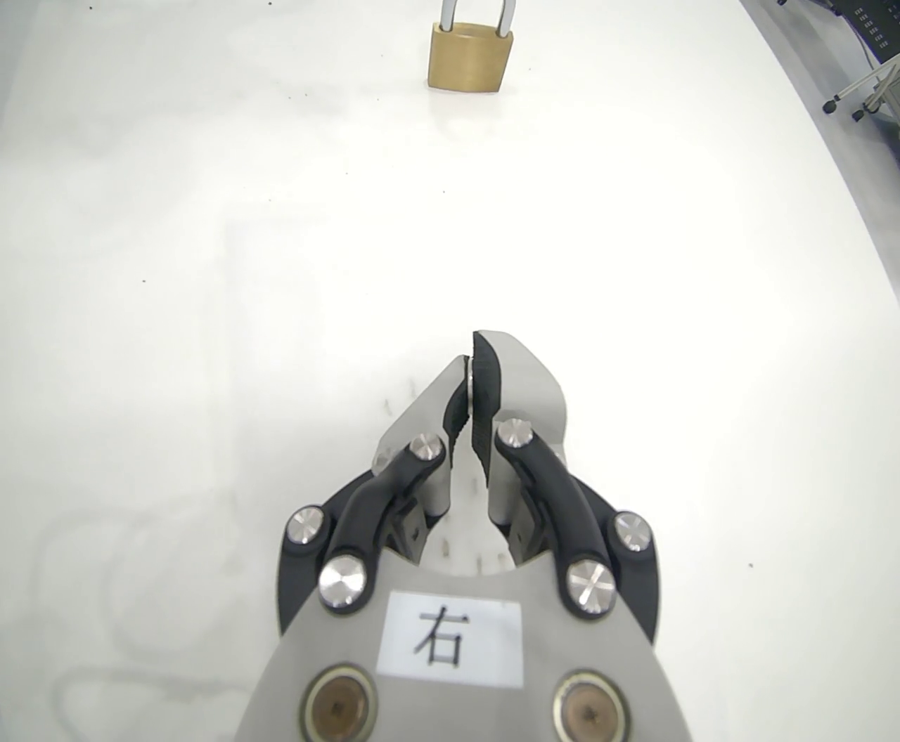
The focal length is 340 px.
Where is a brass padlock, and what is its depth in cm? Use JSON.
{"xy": [470, 55], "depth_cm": 18.1}
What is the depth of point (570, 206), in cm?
19.1
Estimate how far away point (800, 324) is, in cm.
20.4
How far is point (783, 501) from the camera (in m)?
0.17
